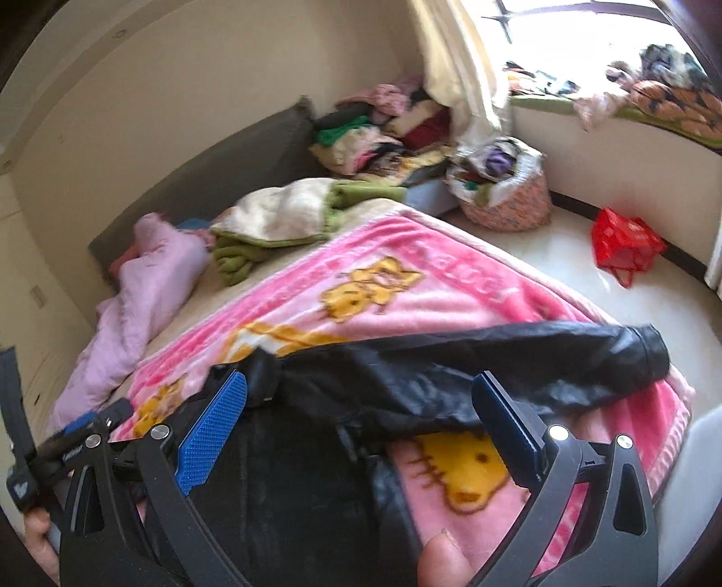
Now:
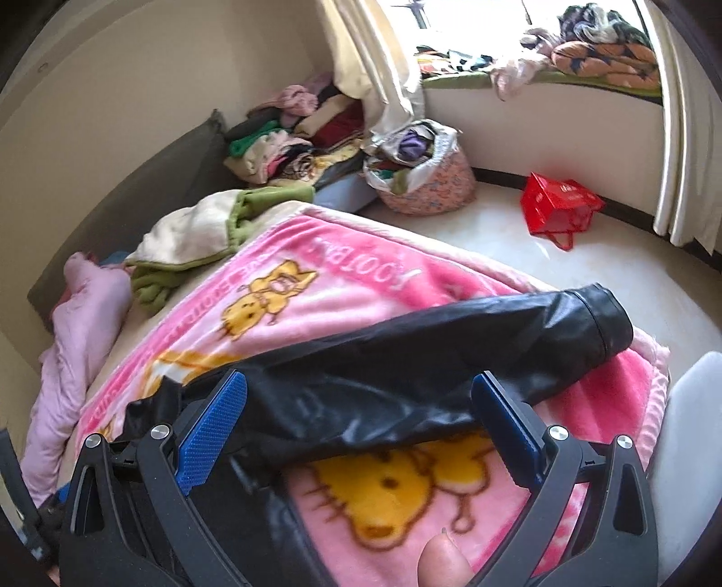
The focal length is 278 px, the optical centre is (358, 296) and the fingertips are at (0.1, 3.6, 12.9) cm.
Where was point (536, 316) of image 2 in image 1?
[605, 343]
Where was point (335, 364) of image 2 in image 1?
[449, 357]
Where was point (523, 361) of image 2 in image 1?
[592, 375]
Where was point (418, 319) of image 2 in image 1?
[519, 329]
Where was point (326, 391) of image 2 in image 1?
[439, 378]
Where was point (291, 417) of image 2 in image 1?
[408, 396]
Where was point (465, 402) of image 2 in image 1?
[547, 399]
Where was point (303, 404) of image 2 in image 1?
[418, 386]
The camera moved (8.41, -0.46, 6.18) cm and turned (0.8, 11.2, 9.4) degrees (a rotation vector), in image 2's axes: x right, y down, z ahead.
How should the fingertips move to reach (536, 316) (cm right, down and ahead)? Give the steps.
In image 1: (605, 343)
Lens distortion: too large to triangulate
Depth ≈ 21.5 cm
Right of the camera ≈ 16.1 cm
Down from the camera ≈ 1.8 cm
From the fingertips = (right, down, depth) − fingertips = (16.1, 1.8, 21.5) − (0.1, 3.6, 12.9) = (16.0, -1.8, 8.6) cm
Would the fingertips close on that exact spot? no
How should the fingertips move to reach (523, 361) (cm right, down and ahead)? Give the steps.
In image 1: (592, 375)
Lens distortion: too large to triangulate
Depth ≈ 20.7 cm
Right of the camera ≈ 14.4 cm
Down from the camera ≈ 5.6 cm
From the fingertips = (right, down, depth) − fingertips = (14.4, 5.6, 20.7) − (0.1, 3.6, 12.9) = (14.3, 2.0, 7.8) cm
Would the fingertips close on that exact spot? no
